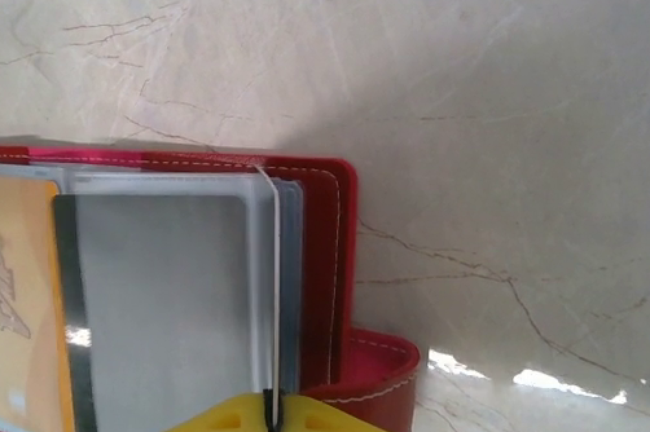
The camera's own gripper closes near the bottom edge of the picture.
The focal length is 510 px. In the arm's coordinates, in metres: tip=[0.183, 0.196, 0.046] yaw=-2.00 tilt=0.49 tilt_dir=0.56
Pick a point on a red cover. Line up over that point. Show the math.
Red cover: at (358, 370)
Spot straight below the gripper: (330, 353)
Gap right in the image ≈ 0.007 m
Gap up in the image ≈ -0.003 m
Image right, in the arm's axes = (cos(yaw), sin(yaw)) = (cos(-2.00), sin(-2.00)) = (-0.416, -0.909)
Image up, in the arm's axes = (-sin(yaw), cos(yaw)) = (0.909, -0.416)
Move = gap right · image right + gap up · image up = 0.007 · (-0.416, -0.909) + (-0.003) · (0.909, -0.416) = (-0.006, -0.005) m
Target = tip + move = (0.183, 0.196) + (-0.006, -0.005) = (0.177, 0.191) m
Length of the move = √((-0.006)² + (-0.005)²) = 0.008 m
Already lined up (within 0.02 m)? 0.008 < 0.02, so yes
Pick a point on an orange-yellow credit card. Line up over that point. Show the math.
Orange-yellow credit card: at (12, 361)
Spot straight below the gripper: (330, 353)
Gap right in the image ≈ -0.107 m
Gap up in the image ≈ -0.020 m
Image right, in the arm's axes = (cos(yaw), sin(yaw)) = (cos(-2.00), sin(-2.00)) = (-0.416, -0.909)
Image up, in the arm's axes = (-sin(yaw), cos(yaw)) = (0.909, -0.416)
Move = gap right · image right + gap up · image up = -0.107 · (-0.416, -0.909) + (-0.020) · (0.909, -0.416) = (0.026, 0.106) m
Target = tip + move = (0.183, 0.196) + (0.026, 0.106) = (0.209, 0.302) m
Length of the move = √(0.026² + 0.106²) = 0.109 m
Already lined up (within 0.02 m)? 0.109 ≥ 0.02, so no
